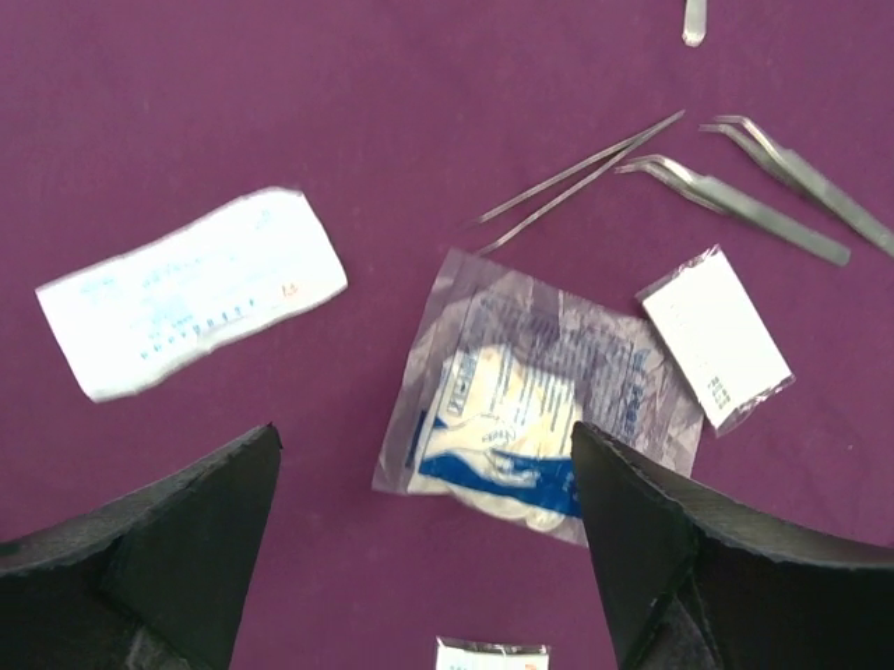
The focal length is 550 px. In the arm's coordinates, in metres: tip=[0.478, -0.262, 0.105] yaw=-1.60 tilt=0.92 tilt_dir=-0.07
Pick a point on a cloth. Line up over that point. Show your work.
Cloth: at (411, 115)
Going straight down, the gripper lands at: (423, 414)
Offset right in the picture ≈ -0.007 m
Offset up in the picture ≈ 0.129 m
Picture right, in the arm's axes = (cos(yaw), sin(yaw)) = (cos(-1.60), sin(-1.60)) = (-0.029, -1.000)
Picture up, in the arm's axes = (-sin(yaw), cos(yaw)) = (1.000, -0.029)
Move = offset right · picture right + offset up · picture up = -0.007 · (-0.029, -1.000) + 0.129 · (1.000, -0.029) = (0.129, 0.003) m
New position = tip + move = (0.478, -0.262) + (0.129, 0.003) = (0.607, -0.259) m
Distance to move = √(0.129² + 0.003²) = 0.129 m
Lined up before the move (within 0.02 m)? 0.129 ≥ 0.02, so no
